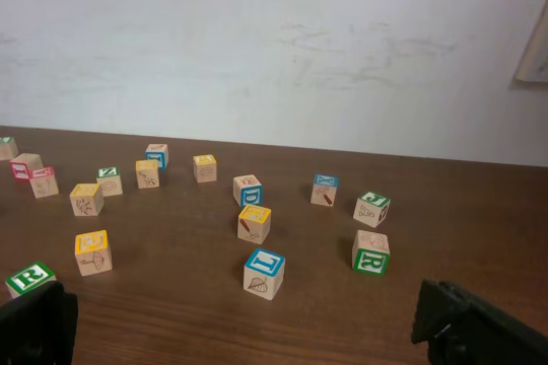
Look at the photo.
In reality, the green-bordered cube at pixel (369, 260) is 3.6cm wide.
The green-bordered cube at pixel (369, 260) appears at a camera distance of 33.5cm.
